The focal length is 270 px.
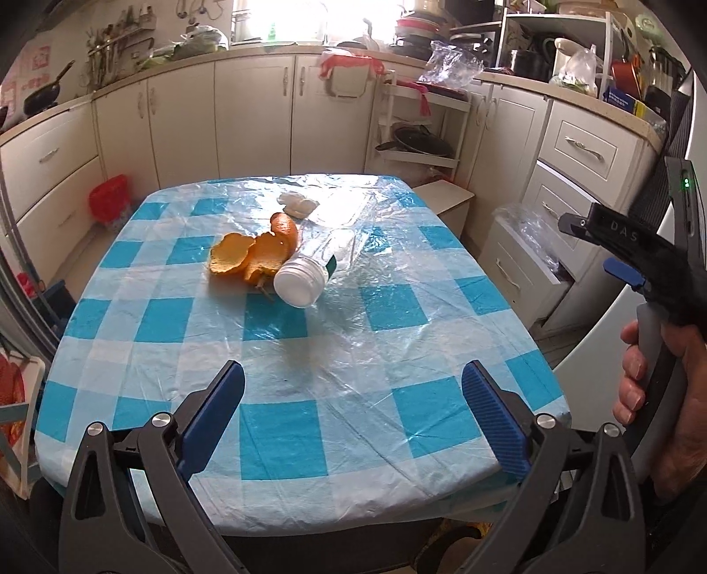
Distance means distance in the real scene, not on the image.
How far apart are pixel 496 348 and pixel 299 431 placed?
18.0cm

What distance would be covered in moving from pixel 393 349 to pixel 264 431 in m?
0.117

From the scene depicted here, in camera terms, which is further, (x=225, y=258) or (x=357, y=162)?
(x=357, y=162)

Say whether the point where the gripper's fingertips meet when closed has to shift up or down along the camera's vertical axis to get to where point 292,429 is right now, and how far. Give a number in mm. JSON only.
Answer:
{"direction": "down", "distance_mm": 58}

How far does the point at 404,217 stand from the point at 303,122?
3.188ft

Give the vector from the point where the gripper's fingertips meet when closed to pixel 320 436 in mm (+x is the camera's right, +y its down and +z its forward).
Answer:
(-20, 61, 24)

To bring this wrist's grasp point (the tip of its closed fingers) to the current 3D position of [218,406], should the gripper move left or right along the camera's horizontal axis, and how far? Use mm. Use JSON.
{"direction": "left", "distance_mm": 47}

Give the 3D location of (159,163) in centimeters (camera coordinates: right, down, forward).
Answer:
(-96.0, -61.8, 100.5)

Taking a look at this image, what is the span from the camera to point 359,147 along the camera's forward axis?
1173 mm

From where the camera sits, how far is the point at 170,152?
987mm

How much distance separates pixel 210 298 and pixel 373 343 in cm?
15.6

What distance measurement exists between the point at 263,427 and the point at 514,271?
2.510ft

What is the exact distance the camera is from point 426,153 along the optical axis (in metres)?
1.008

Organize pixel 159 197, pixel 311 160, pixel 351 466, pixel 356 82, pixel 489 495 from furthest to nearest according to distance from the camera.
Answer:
pixel 311 160 → pixel 356 82 → pixel 159 197 → pixel 489 495 → pixel 351 466

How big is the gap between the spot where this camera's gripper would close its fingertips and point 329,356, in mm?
76

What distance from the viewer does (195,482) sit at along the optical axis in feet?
0.377

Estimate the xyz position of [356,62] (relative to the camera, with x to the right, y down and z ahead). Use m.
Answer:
(0.020, -0.870, 0.789)

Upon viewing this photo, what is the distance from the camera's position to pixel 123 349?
0.569ft

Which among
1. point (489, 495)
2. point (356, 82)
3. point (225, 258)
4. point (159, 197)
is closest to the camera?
point (489, 495)

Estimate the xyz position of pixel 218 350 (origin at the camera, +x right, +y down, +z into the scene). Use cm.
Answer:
(-10.5, 5.0, 19.5)

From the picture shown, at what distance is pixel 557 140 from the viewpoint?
0.521 m

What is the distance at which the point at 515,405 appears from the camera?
0.074 metres

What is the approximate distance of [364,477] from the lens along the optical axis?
0.446ft

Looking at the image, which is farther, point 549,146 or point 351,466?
point 549,146

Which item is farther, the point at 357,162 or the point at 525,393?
the point at 357,162

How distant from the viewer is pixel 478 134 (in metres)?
0.879

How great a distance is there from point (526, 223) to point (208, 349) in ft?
2.640
